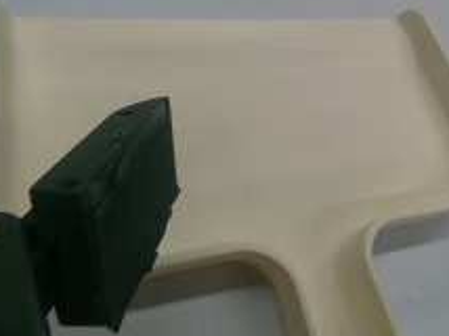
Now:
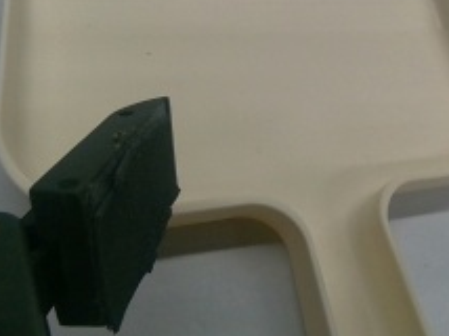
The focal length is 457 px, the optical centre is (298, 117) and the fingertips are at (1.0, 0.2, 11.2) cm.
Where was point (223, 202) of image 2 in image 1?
[210, 248]
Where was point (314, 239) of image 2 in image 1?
[300, 278]
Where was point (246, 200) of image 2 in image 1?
[232, 244]
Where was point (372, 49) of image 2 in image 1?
[350, 85]
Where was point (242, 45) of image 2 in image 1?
[224, 84]
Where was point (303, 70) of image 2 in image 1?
[284, 108]
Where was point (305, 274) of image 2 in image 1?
[293, 315]
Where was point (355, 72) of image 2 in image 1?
[335, 109]
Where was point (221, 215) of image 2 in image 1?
[208, 260]
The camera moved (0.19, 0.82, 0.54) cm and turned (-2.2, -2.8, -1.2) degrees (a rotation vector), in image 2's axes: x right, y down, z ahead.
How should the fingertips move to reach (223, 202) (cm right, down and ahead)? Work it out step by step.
In image 1: (210, 248)
Lens distortion: small
With the camera's turn undone = (210, 248) rotated by (2.2, 2.8, 1.2) degrees = (231, 227)
Parallax in y = 227 − 202 = 25 px
Pixels from centre = 227 − 117 = 110 px
Depth = (focal length × move down − pixels from centre × move ahead) / parallax = (457 × 0.82 − 110 × 0.54) / 25 = (374.74 − 59.4) / 25 = 315.34 / 25 = 12.6 cm
Right of the camera = (x − centre x) × depth / focal length = (223 − 298) × 12.6 / 457 = -2.1 cm
Down from the camera = (y − centre y) × depth / focal length = (202 − 117) × 12.6 / 457 = 2.3 cm
Offset = (right, down, depth) − fingertips = (-2.1, 2.3, 12.6) − (1.0, 0.2, 11.2) = (-3.1, 2.1, 1.4) cm
Between the fingers? no
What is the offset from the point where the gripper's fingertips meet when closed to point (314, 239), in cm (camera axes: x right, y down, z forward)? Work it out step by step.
In image 1: (300, 278)
Lens distortion: small
With the camera's turn undone = (300, 278) rotated by (2.2, 2.8, 1.2) degrees = (319, 259)
Parallax in y = 259 − 239 = 20 px
Pixels from centre = 259 − 117 = 142 px
Depth = (focal length × move down − pixels from centre × move ahead) / parallax = (457 × 0.82 − 142 × 0.54) / 20 = (374.74 − 76.68) / 20 = 298.06 / 20 = 14.9 cm
Right of the camera = (x − centre x) × depth / focal length = (314 − 298) × 14.9 / 457 = 0.5 cm
Down from the camera = (y − centre y) × depth / focal length = (239 − 117) × 14.9 / 457 = 4.0 cm
Offset = (right, down, depth) − fingertips = (0.5, 4.0, 14.9) − (1.0, 0.2, 11.2) = (-0.5, 3.8, 3.7) cm
Between the fingers? no
